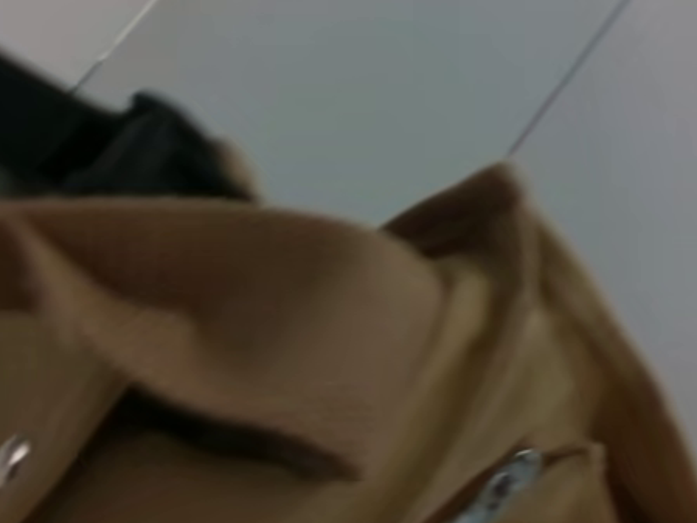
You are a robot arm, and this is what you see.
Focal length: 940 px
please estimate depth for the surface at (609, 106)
It's 0.642 m away.
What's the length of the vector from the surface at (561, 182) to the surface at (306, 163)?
Around 0.192 m, point to point.
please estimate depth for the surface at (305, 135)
0.719 m or so.
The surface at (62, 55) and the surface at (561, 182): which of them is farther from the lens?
The surface at (62, 55) is further away.
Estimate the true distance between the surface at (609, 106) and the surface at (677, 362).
0.191 m
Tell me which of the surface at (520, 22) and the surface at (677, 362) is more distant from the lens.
the surface at (520, 22)
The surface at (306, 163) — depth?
Approximately 0.706 m.
